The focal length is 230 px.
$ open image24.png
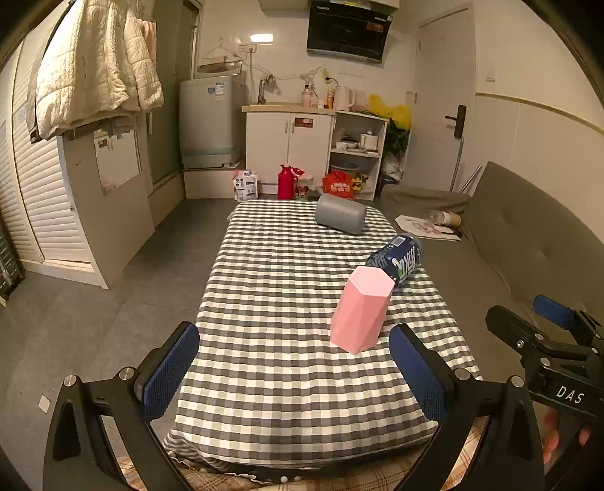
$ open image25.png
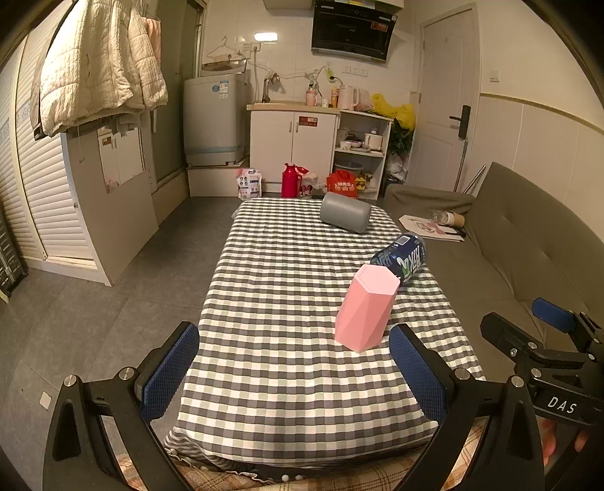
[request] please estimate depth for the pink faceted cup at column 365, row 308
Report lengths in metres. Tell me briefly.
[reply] 0.235 m or so.
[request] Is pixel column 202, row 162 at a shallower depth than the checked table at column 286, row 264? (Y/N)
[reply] N.
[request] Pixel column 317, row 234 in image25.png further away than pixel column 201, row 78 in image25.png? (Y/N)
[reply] N.
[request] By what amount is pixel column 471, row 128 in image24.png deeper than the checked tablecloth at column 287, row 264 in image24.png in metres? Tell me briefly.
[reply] Roughly 0.593 m farther from the camera.
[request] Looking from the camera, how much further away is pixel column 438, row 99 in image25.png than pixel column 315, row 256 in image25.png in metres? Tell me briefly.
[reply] by 0.892 m
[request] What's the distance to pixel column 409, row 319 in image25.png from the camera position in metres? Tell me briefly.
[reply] About 0.308 m.
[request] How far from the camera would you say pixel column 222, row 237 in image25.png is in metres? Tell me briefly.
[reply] It's 1.415 m away.
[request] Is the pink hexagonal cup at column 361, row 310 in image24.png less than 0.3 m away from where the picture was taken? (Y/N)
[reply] Y.
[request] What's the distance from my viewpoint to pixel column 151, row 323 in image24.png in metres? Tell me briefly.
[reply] Around 0.837 m.
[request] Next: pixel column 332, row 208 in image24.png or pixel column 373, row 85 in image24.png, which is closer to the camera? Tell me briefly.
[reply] Pixel column 332, row 208 in image24.png is closer to the camera.
